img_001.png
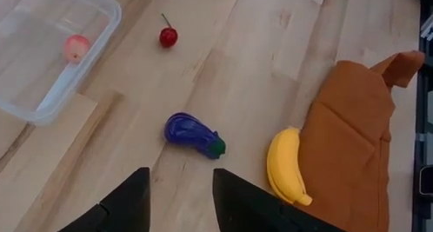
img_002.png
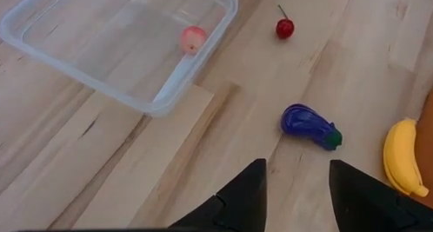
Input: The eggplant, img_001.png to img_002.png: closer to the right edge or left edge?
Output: Right edge
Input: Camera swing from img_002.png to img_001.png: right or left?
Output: Right
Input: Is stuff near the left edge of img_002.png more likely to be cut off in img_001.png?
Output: Yes
